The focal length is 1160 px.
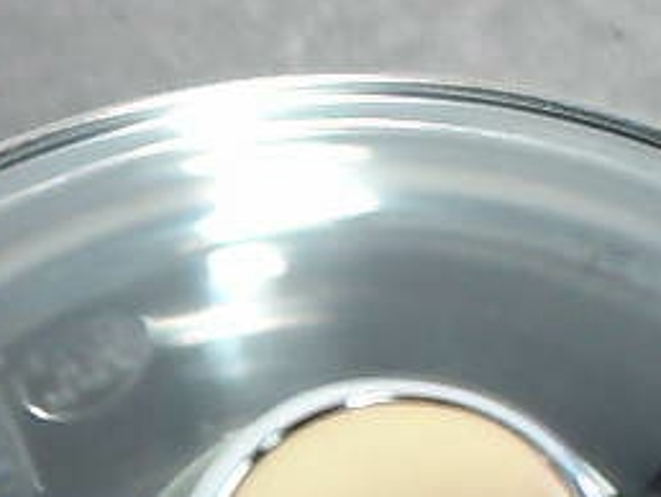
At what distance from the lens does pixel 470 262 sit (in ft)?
0.608

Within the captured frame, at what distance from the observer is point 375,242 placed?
188 mm

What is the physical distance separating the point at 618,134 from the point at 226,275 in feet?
0.219

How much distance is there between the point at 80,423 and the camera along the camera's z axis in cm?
18.1

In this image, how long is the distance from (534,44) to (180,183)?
0.920 feet

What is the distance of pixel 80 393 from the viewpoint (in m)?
0.182

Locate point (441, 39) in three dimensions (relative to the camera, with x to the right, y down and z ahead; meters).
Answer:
(0.042, -0.079, 0.442)

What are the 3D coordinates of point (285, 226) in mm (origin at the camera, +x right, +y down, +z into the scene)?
(-7, -3, 189)

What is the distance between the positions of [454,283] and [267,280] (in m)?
0.030

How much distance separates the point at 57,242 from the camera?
7.27 inches

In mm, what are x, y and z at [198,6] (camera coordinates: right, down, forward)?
(-50, -92, 453)

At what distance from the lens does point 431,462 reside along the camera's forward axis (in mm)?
107

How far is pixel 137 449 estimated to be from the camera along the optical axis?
183 millimetres

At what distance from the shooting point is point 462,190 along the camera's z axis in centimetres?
18.7

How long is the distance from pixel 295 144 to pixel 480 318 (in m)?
0.041

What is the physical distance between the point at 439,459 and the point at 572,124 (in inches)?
3.68

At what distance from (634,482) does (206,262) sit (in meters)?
0.076

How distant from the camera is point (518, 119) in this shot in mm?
188
